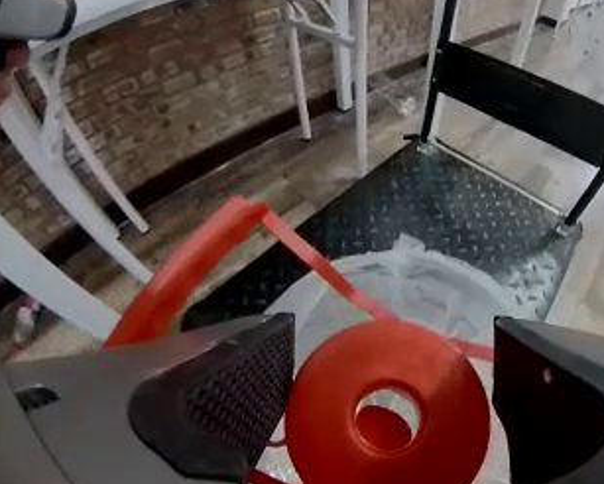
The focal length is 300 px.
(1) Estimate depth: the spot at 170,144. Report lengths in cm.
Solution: 104.9 cm, roughly.
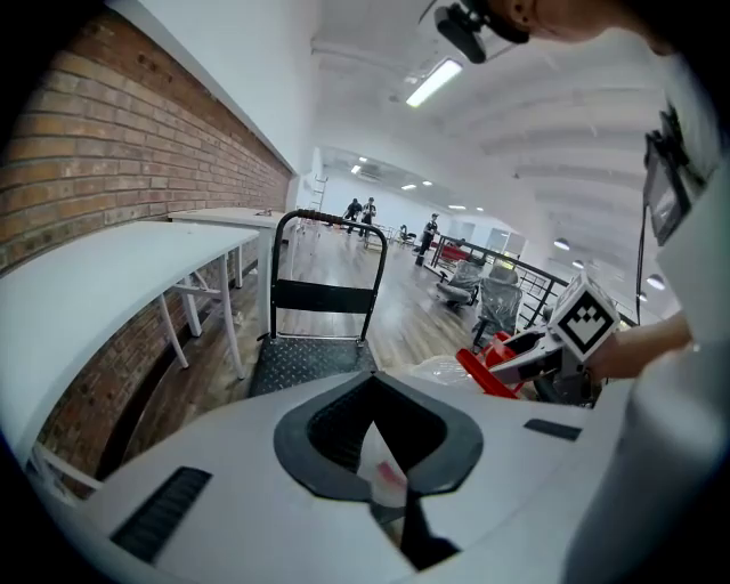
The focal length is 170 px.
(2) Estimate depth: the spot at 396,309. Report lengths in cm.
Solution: 192.8 cm, roughly.
